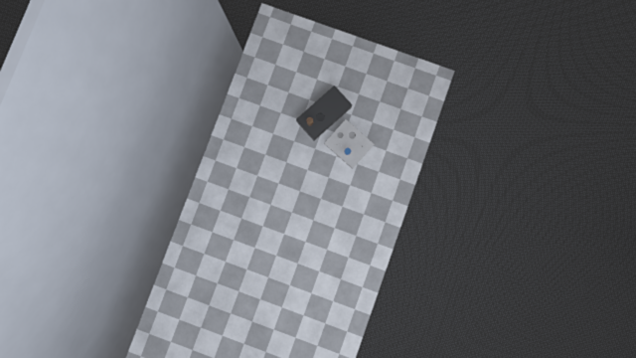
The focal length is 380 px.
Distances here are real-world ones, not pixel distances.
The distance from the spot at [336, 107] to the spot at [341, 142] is 9 cm.
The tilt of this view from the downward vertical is 4°.
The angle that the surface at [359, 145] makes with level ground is 0°.
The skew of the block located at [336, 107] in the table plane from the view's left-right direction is 42°.
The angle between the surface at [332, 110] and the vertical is 90°.
